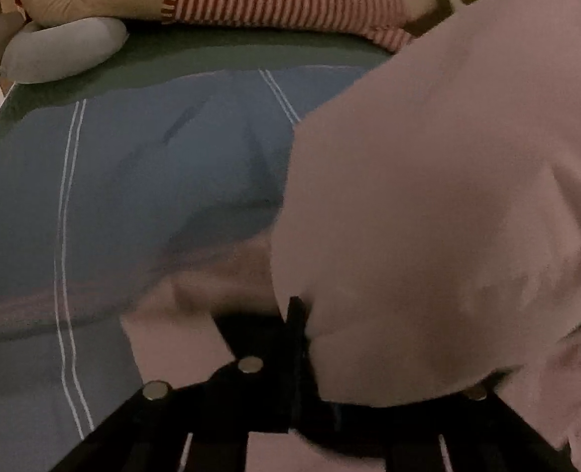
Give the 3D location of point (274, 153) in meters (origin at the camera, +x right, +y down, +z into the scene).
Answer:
(-0.019, -0.097, 0.361)

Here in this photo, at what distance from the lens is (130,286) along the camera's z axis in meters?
0.252

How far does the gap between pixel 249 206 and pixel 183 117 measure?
0.172m

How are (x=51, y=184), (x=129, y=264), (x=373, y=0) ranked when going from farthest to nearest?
(x=373, y=0), (x=51, y=184), (x=129, y=264)

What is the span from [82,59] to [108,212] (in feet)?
1.115

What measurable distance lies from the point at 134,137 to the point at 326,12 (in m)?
0.475

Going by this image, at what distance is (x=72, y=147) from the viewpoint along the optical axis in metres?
0.324

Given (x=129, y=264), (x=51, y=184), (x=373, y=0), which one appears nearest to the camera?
(x=129, y=264)

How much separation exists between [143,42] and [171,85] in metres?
0.204

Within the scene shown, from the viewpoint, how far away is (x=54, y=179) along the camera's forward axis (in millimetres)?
295

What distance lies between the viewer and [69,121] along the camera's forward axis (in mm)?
348

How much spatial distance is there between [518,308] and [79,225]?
35.4 cm

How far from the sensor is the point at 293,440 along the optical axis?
143mm

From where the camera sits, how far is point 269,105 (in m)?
0.413

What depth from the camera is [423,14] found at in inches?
21.08

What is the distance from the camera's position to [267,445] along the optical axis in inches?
5.44

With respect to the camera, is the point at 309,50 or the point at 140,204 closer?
the point at 140,204

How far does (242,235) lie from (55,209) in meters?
0.224

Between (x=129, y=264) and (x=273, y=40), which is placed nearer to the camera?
(x=129, y=264)

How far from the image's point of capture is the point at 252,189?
0.329 metres

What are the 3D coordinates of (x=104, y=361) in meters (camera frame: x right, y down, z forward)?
(-0.159, 0.106, 0.213)

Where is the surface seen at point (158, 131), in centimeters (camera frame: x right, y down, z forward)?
(-17.0, -13.2, 35.7)

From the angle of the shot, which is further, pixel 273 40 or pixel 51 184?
pixel 273 40
